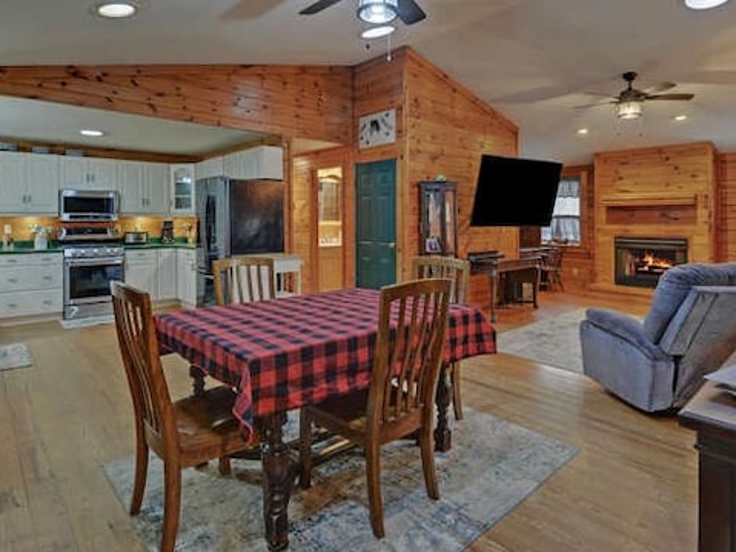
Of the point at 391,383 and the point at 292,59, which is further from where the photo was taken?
the point at 292,59

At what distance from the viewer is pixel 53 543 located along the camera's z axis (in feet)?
6.16

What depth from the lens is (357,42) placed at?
5028mm

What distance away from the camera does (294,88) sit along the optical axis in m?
5.57

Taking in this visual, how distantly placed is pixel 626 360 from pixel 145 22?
3816 millimetres

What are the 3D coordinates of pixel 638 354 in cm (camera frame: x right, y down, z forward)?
(170, 50, 333)

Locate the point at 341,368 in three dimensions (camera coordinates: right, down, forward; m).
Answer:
(-0.10, 0.36, 1.95)

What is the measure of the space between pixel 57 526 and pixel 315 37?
4175mm

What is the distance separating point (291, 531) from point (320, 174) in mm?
5619

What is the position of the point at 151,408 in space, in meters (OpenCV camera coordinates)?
(-0.81, 0.49, 1.85)

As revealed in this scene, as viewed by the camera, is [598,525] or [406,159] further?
[406,159]

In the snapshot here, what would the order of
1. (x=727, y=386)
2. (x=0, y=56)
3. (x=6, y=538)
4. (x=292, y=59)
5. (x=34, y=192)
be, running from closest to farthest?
(x=727, y=386) < (x=6, y=538) < (x=0, y=56) < (x=292, y=59) < (x=34, y=192)

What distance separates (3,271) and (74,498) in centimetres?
466

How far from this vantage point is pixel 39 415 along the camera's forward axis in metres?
3.10

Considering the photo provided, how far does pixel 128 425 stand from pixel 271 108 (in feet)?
11.8

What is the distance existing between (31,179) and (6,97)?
2.59m

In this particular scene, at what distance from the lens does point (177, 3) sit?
3056 mm

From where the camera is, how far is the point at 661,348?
3.24 metres

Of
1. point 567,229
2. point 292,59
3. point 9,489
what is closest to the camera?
point 9,489

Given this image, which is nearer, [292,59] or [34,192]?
[292,59]

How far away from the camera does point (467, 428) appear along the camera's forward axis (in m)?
3.04

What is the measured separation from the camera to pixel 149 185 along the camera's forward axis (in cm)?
704

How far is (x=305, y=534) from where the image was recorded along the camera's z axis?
1973mm
